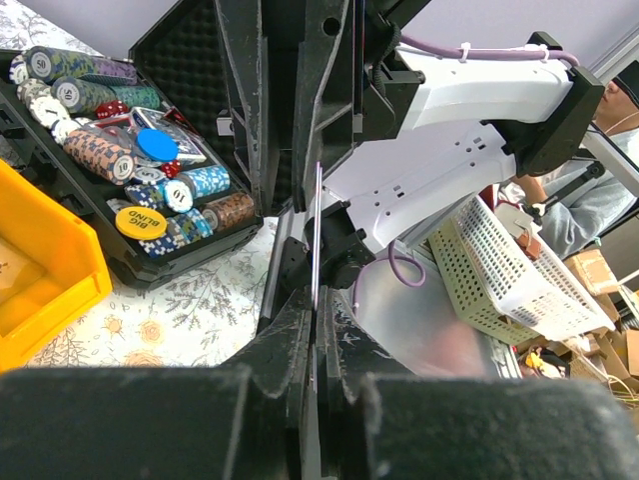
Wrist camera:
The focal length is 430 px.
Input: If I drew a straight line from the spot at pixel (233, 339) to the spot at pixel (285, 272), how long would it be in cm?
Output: 13.7 cm
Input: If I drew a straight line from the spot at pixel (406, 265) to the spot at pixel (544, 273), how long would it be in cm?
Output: 31.9 cm
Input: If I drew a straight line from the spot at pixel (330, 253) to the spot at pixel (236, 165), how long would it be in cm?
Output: 21.0 cm
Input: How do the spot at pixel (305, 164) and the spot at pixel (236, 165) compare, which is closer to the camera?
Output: the spot at pixel (305, 164)
